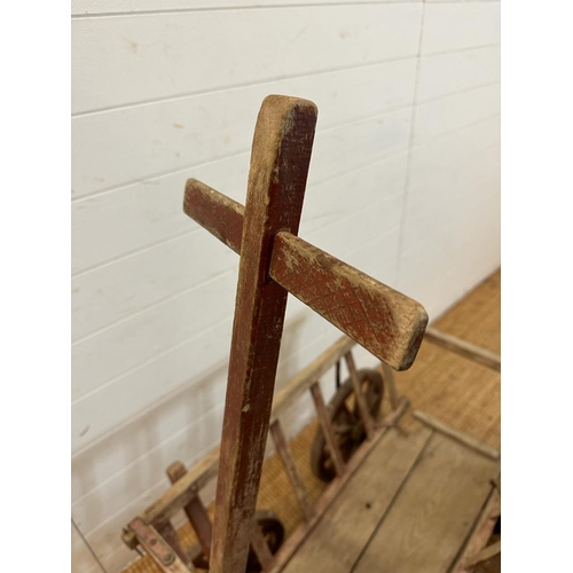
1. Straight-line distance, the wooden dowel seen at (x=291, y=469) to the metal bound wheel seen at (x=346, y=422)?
29.3 cm
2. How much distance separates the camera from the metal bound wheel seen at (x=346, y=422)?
167.3 cm
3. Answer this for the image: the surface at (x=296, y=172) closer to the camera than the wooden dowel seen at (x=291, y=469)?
yep
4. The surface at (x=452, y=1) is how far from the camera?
158.8 cm
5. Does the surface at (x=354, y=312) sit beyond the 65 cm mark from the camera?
yep
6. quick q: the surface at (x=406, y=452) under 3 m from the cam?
yep
